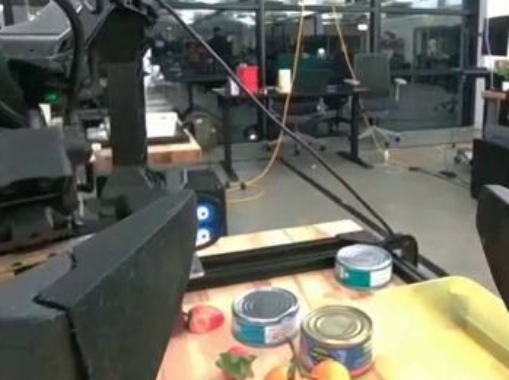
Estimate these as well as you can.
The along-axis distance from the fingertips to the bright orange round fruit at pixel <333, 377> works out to 239 mm.
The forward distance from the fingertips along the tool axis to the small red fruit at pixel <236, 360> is 276 mm.
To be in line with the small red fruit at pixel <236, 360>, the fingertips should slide 81 mm left.
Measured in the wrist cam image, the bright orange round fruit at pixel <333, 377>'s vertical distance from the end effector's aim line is 313 mm down.
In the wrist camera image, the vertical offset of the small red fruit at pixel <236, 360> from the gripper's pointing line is 330 mm down.
